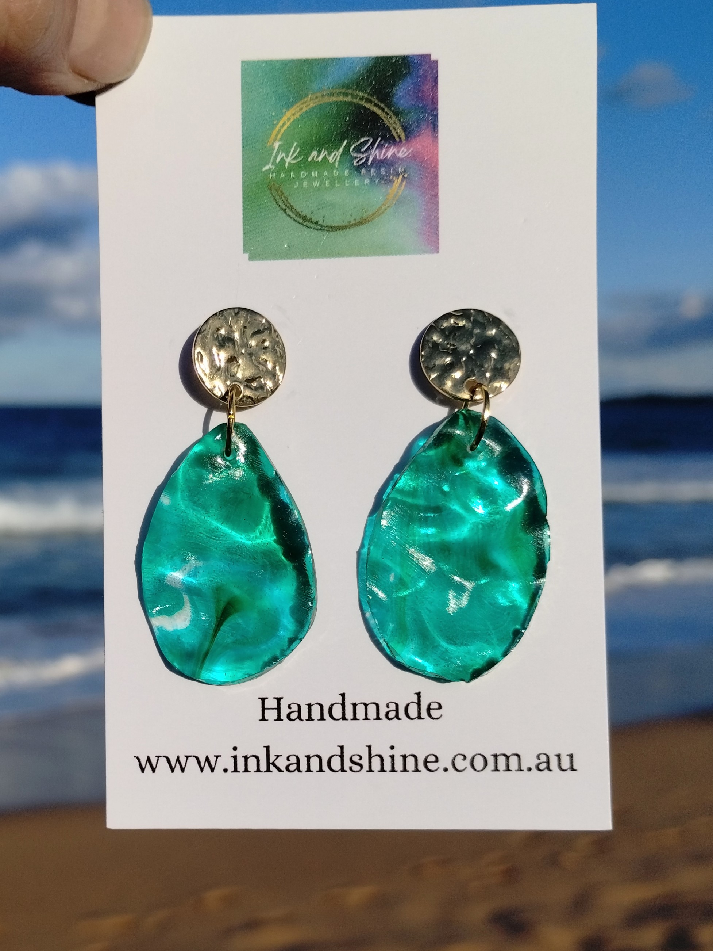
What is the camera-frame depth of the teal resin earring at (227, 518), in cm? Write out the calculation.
Opposite edges: (201, 325), (249, 679)
True span across the view ~ 4.0 cm
Span in pixels = sqrt((249 - 201)**2 + (679 - 325)**2) = 357 px
Focal length ~ 770 px
Distance from the camera = focal length * true span / span in pixels = 770 * 4.0 / 357 = 8.6 cm
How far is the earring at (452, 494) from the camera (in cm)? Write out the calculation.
Opposite edges: (511, 329), (410, 671)
True span across the view ~ 3.9 cm
Span in pixels = sqrt((511 - 410)**2 + (671 - 329)**2) = 357 px
Distance from the camera = focal length * true span / span in pixels = 770 * 3.9 / 357 = 8.4 cm
